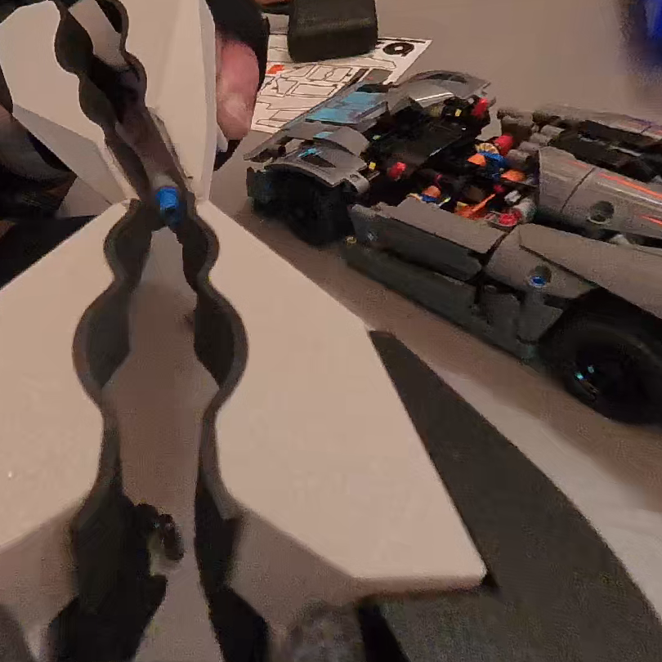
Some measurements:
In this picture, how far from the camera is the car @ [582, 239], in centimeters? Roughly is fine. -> 27 centimeters
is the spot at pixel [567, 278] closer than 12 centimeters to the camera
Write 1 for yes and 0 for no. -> 0
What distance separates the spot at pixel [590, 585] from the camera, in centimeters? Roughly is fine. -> 7 centimeters
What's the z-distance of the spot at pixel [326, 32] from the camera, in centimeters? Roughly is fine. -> 52 centimeters
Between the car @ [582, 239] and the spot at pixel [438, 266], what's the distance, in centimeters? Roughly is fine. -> 6 centimeters
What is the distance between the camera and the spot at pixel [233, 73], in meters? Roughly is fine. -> 0.21 meters
